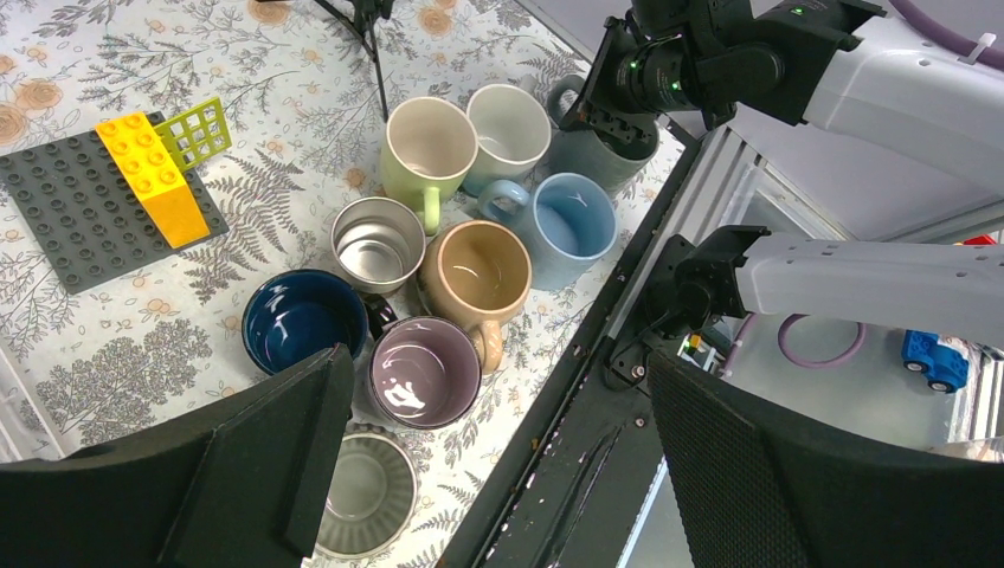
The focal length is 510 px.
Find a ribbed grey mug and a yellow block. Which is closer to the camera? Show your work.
Ribbed grey mug: pixel (584, 154), depth ≈ 53.0 cm
Yellow block: pixel (134, 144), depth ≈ 35.4 cm
Depths: 35.4 < 53.0
Closer: yellow block
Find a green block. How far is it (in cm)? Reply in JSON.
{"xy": [193, 133], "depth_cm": 41.8}
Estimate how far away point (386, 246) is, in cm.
46.5
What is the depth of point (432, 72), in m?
0.583
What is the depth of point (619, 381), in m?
0.549
